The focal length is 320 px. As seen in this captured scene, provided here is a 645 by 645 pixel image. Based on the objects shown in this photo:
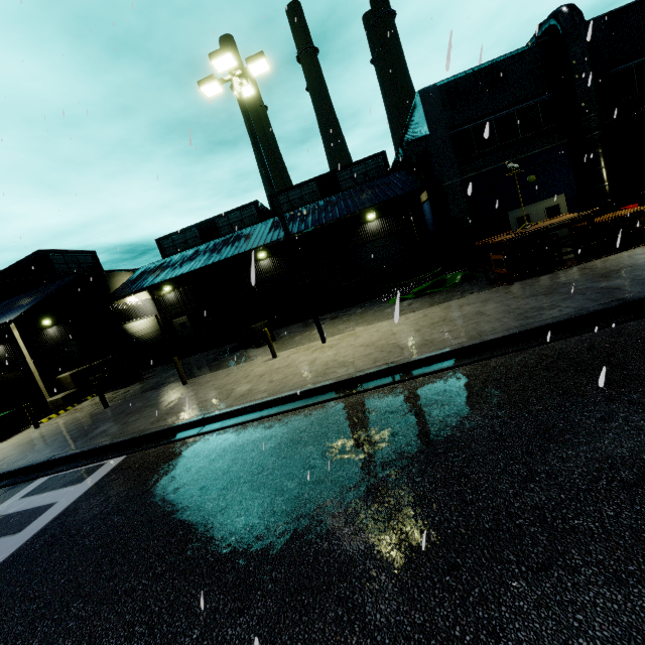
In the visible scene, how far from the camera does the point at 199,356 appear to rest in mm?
21812

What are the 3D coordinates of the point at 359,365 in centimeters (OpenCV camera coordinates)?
(96, 112, 842)

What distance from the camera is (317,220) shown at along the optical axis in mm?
21375

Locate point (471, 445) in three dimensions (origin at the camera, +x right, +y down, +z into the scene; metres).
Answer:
(2.03, 1.68, 4.39)

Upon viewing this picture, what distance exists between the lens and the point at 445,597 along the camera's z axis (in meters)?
2.69

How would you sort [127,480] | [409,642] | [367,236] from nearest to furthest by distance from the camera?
[409,642] → [127,480] → [367,236]

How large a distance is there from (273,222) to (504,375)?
74.1 ft

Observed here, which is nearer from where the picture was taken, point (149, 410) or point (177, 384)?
point (149, 410)

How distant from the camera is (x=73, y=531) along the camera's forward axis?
559 centimetres

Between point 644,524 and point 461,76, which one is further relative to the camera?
point 461,76

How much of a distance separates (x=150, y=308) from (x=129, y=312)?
104 inches

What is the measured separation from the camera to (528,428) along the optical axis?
4.35 metres

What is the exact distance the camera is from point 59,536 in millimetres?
5574

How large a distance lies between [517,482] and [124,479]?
7475mm

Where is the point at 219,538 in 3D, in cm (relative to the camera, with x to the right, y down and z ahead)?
(-136, 284, 424)

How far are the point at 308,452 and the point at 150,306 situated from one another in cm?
2774

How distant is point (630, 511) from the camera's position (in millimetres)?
2871

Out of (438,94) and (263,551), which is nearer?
(263,551)

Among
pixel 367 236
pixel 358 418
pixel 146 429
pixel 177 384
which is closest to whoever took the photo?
pixel 358 418

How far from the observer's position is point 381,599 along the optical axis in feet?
9.31

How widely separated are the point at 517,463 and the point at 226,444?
217 inches

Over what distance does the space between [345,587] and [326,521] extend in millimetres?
893

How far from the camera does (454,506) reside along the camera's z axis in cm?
353
